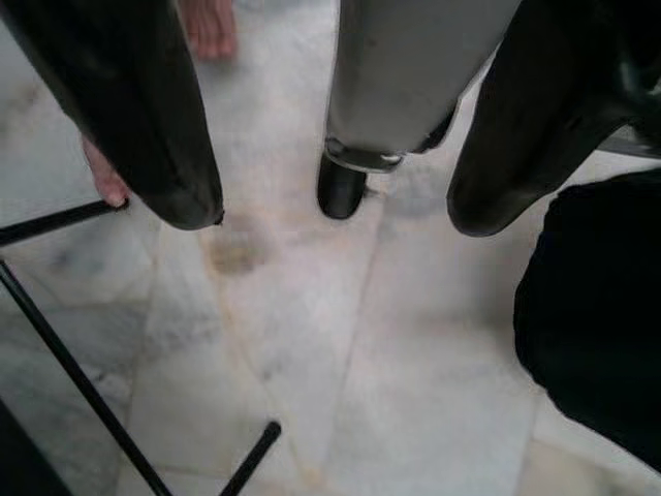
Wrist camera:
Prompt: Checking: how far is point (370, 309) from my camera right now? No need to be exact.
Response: 25 inches

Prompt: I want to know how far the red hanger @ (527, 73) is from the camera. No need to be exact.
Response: red hanger not found

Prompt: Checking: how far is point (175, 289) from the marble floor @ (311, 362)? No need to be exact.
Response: 9 inches

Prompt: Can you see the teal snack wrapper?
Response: no

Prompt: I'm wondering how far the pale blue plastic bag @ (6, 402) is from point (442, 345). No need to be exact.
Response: not in the image

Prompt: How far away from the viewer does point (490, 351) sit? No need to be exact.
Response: 25 inches

